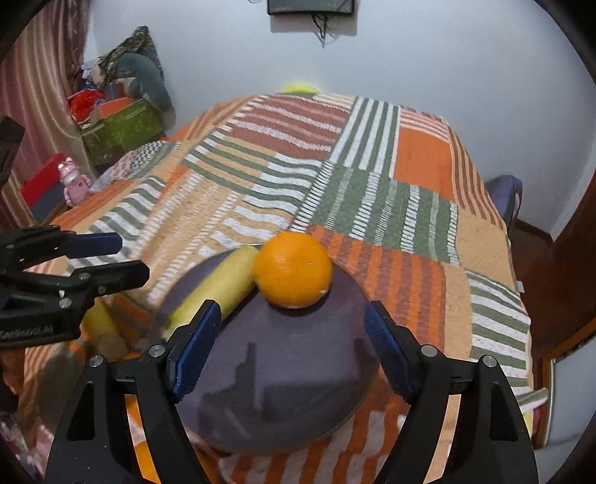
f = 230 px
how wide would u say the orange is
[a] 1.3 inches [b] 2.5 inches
b
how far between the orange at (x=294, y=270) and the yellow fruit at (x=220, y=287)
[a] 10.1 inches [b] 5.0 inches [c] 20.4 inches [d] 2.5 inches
d
